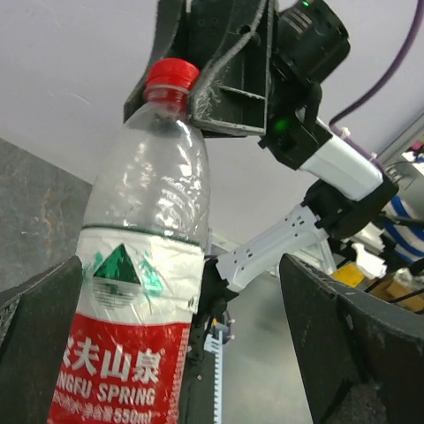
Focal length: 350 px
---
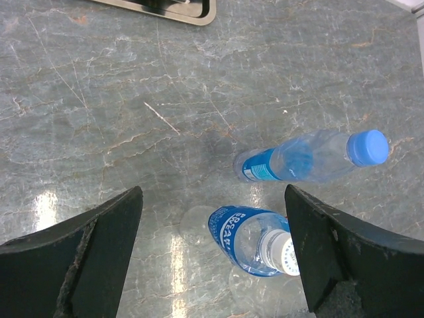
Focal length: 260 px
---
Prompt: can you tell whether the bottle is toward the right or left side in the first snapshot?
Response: left

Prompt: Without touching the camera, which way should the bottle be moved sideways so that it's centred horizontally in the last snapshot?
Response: left

